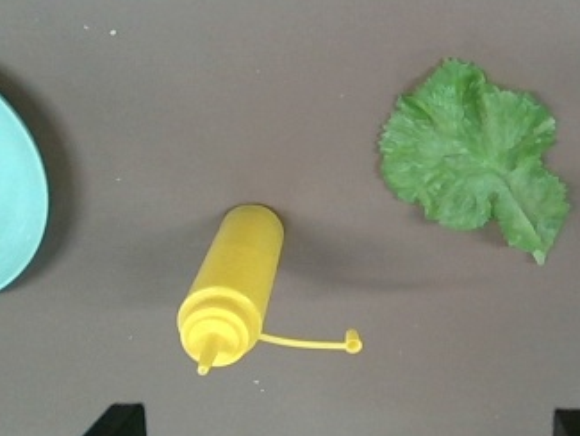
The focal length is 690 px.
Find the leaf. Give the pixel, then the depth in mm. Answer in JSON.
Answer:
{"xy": [473, 163], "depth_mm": 479}

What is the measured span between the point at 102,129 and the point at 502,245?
307 mm

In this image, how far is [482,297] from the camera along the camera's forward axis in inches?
21.10

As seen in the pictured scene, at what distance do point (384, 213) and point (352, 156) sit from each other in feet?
0.168

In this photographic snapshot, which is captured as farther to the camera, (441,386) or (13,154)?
(441,386)

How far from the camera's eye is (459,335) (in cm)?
55.3

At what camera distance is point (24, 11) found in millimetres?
492

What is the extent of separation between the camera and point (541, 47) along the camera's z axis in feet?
1.487

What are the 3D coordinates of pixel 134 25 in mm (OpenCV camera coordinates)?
(-104, -131, 485)

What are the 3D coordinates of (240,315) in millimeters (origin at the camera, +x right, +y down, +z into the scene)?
(-26, 54, 399)

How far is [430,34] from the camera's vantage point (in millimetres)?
461

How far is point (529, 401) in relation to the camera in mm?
570

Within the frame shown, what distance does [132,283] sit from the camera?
56.7 cm

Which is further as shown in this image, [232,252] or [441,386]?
[441,386]

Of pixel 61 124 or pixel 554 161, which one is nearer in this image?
pixel 554 161

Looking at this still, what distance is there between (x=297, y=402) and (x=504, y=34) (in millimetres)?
344

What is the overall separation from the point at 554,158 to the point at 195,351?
282 millimetres

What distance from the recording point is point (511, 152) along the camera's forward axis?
0.472 metres
